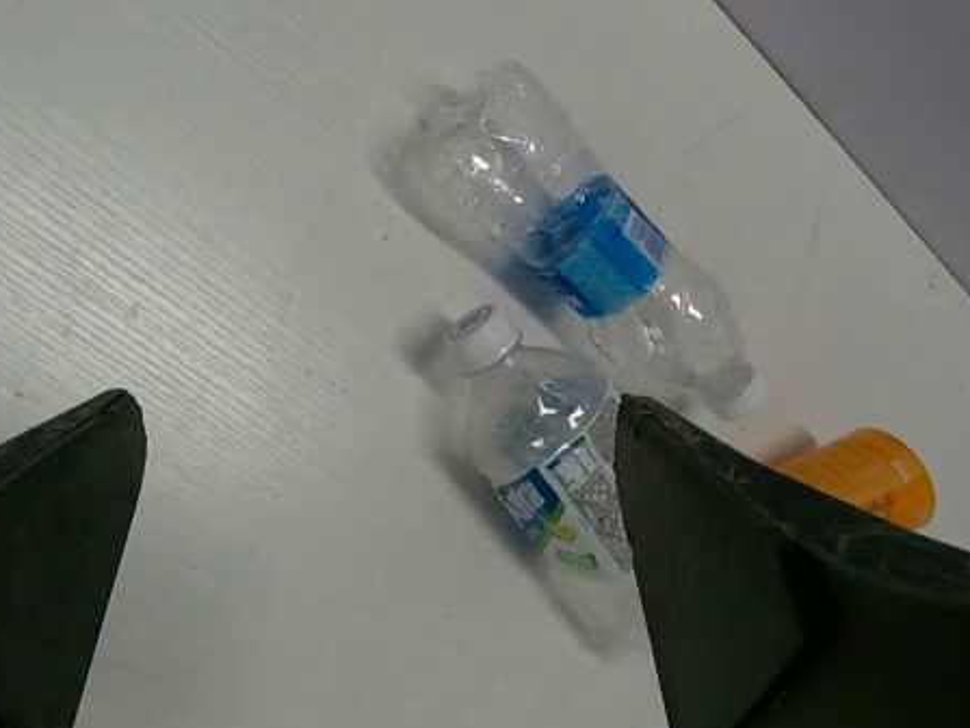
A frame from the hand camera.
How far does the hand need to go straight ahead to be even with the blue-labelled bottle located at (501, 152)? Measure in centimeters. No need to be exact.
22 centimeters

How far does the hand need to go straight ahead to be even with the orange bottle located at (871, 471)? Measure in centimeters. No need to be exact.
15 centimeters

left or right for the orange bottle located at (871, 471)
right

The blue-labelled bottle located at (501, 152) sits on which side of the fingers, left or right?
right

